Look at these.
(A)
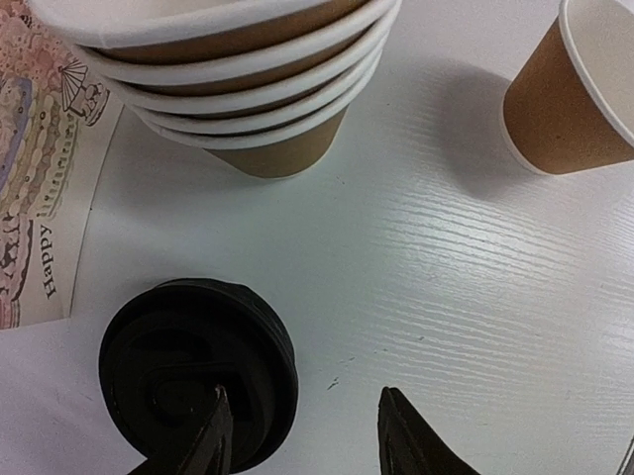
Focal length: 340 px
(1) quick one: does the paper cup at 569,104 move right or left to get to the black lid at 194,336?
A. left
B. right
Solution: A
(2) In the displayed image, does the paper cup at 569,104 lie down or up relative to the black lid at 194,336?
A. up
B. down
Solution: A
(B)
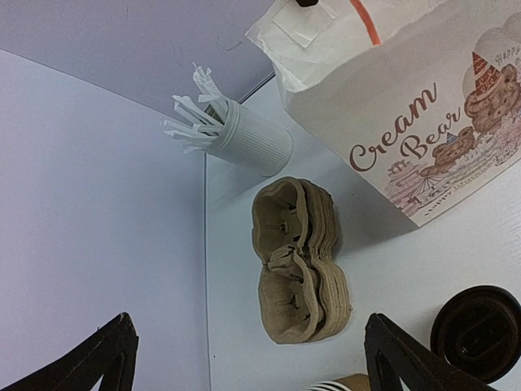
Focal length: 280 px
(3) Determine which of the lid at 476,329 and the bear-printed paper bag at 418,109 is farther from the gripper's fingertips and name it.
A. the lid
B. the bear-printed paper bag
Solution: A
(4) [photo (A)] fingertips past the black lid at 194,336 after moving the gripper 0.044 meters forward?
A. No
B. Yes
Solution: B
